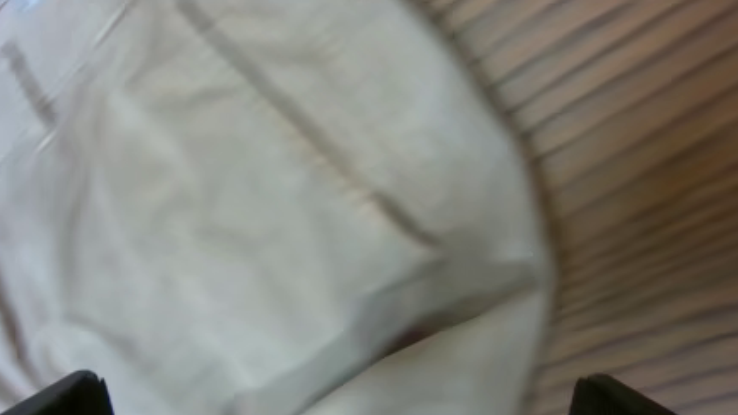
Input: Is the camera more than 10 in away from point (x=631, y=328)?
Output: No
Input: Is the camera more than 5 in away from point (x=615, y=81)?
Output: Yes
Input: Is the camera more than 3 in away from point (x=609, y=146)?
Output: Yes
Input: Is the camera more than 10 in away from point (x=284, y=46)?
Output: No
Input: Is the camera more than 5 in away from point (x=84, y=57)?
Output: Yes
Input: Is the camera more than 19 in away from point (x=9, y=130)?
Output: No
